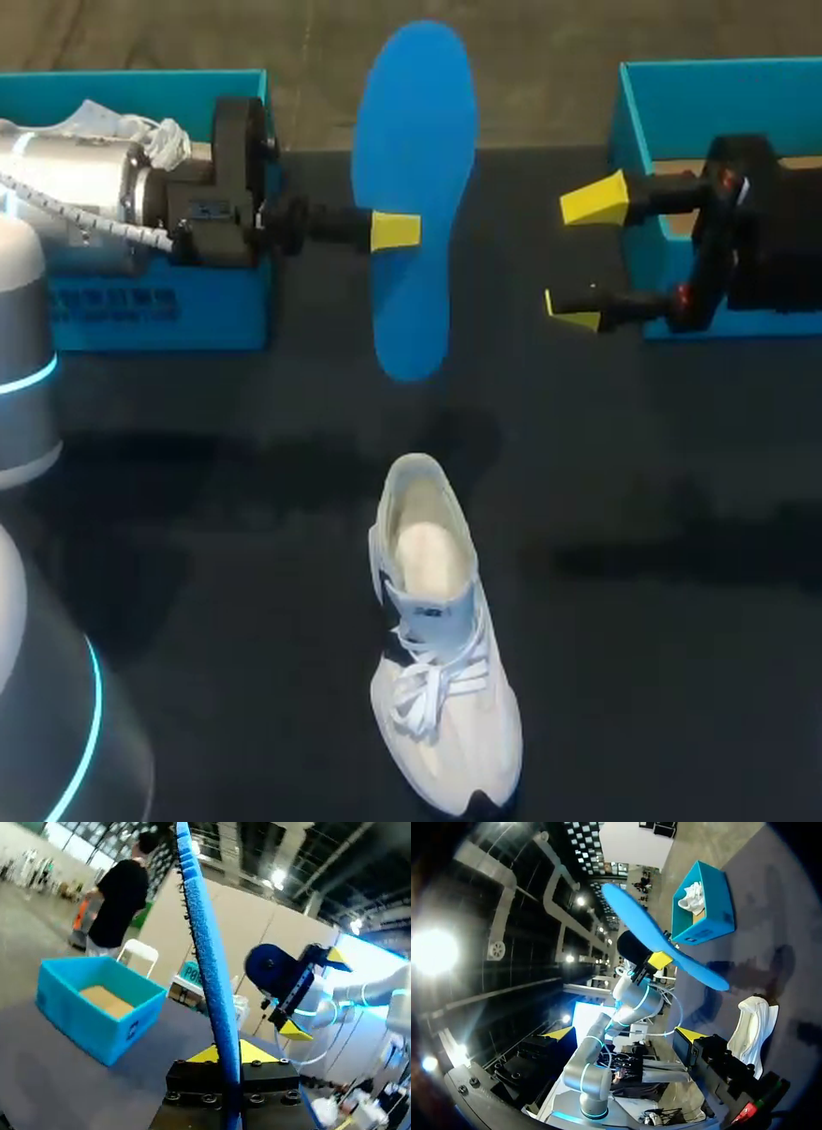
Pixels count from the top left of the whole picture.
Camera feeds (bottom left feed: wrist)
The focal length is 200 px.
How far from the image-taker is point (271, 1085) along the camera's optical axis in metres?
0.062

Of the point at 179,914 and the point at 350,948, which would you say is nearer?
the point at 350,948

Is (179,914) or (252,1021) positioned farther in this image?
(179,914)

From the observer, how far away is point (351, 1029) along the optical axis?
1899 millimetres

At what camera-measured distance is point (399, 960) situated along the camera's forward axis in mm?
1207

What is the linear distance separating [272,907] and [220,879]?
5.241 m

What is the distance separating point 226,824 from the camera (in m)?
4.708

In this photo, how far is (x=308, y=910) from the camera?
567.6cm

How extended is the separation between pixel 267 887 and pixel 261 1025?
5.760m

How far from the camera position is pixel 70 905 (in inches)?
218.09

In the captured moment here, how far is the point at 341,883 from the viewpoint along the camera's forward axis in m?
4.456

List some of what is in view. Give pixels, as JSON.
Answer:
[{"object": "insole", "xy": [208, 960]}]

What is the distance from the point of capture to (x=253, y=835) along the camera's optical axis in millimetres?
5022

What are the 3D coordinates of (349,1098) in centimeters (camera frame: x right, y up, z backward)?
(162.3, -152.3, -154.5)

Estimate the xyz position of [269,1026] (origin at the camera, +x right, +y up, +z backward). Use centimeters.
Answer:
(69.4, -57.2, -207.5)

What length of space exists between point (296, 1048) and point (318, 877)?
222.83 inches

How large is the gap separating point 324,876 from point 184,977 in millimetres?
5894

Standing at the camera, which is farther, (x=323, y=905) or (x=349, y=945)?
(x=323, y=905)
